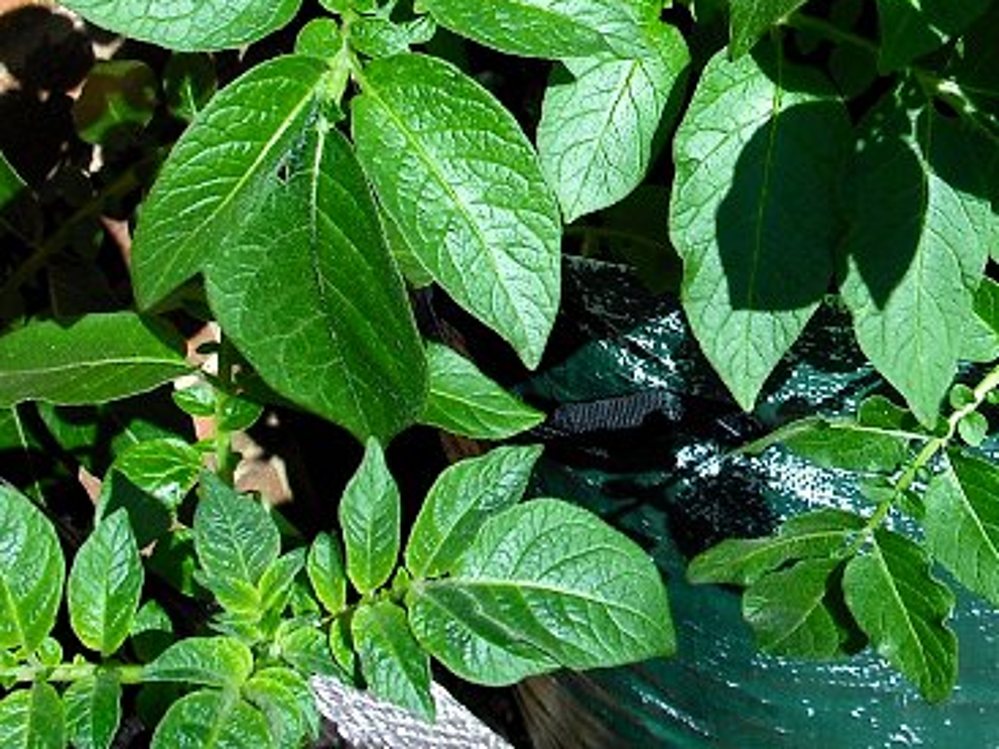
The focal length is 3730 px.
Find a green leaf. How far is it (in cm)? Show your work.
Pixel: (758, 211)
Edge pixels: (741, 404), (768, 53)
Size in the image = √((768 - 741)² + (404 - 53)²) = 352 px
Real size ≈ 9.1 cm
Distance from the camera = focal length × real size / size in the image = 3730 × 9.1 / 352 = 96.4 cm
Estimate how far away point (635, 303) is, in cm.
102.5
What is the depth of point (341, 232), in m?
0.904
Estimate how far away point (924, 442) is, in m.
1.000
